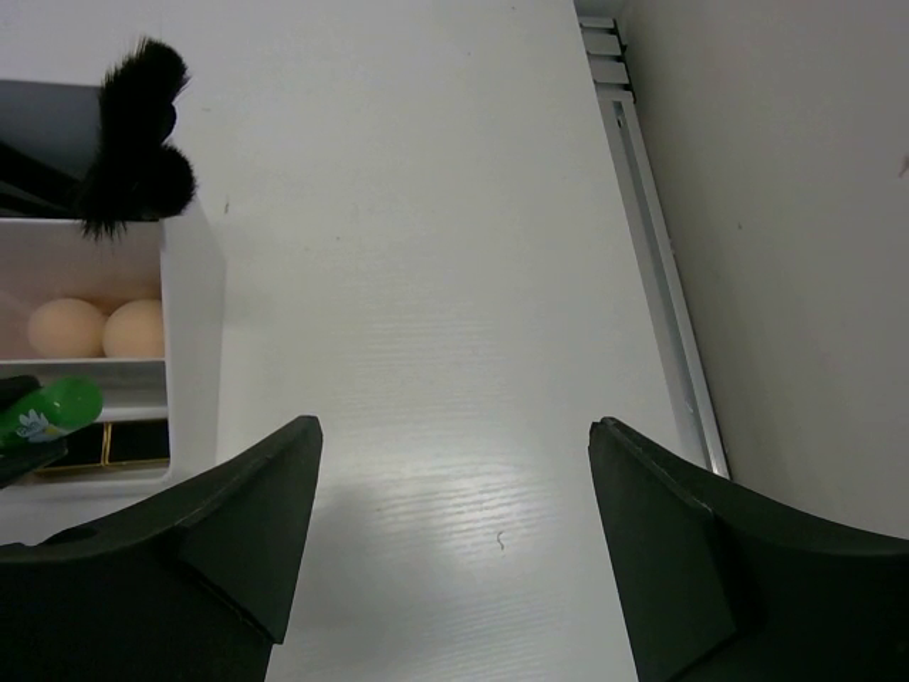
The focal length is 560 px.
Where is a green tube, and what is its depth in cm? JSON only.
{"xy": [61, 408], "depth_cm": 18.2}
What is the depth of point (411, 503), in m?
0.315
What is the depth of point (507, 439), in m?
0.336
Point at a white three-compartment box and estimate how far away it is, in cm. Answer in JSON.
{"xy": [168, 259], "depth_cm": 22.4}
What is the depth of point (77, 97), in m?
0.213
